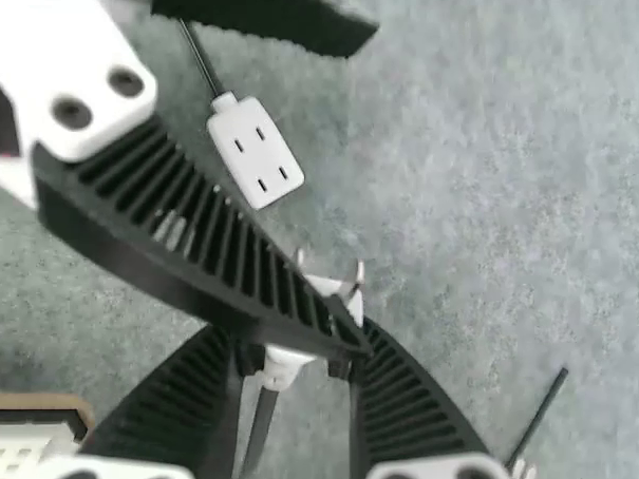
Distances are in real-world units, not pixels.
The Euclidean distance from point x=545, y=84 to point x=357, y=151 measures 13.3 centimetres.
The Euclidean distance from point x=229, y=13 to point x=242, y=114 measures 10.4 centimetres.
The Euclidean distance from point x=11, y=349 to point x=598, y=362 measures 36.8 centimetres.
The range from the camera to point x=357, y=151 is 26.8 centimetres.
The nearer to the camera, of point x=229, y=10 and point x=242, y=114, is point x=229, y=10.
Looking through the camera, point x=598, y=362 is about 34.1 centimetres away.
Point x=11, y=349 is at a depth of 23.1 centimetres.
